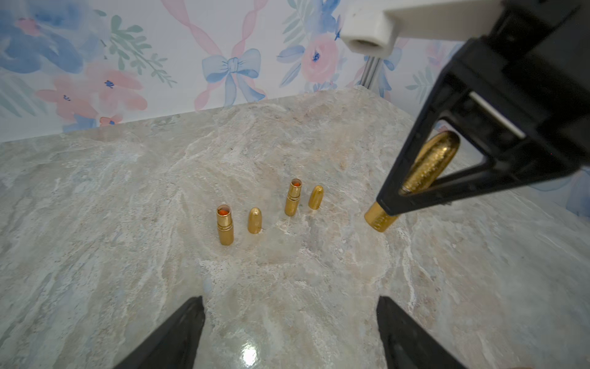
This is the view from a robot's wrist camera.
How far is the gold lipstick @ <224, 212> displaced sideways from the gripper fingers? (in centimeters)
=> It's 7.6 cm to the left.
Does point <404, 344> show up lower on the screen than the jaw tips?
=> Yes.
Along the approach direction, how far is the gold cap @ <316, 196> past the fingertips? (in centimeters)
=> About 21.9 cm, forward only.
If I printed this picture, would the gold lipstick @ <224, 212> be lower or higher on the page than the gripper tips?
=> In the picture, the gold lipstick @ <224, 212> appears higher than the gripper tips.
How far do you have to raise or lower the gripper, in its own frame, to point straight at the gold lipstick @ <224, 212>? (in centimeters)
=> It's 4.4 cm down in the gripper's frame.
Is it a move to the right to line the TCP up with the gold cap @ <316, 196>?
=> Yes.
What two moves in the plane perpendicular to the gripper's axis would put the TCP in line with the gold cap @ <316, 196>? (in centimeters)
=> It's 4.0 cm to the right and 7.1 cm down.
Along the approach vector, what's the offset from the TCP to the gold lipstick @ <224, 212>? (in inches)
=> 5.4 in forward.
